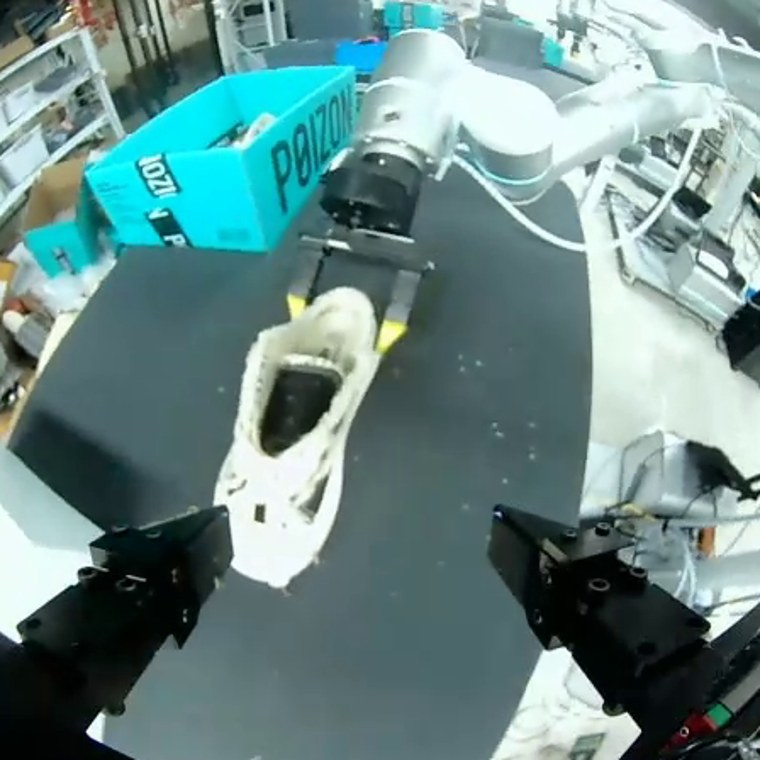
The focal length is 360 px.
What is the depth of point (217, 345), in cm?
36.8
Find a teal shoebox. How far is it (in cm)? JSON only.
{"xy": [173, 184], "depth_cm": 33.6}
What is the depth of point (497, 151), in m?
0.28
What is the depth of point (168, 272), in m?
0.42
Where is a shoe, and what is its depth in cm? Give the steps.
Location: (309, 368)
Opposite edges: (237, 416), (343, 446)
Size in the image = sqrt((343 - 237)^2 + (446 - 416)^2) = 110 px
Physical size: about 7.8 cm
Distance from the camera = focal length * physical size / size in the image = 360 * 7.8 / 110 = 25.5 cm
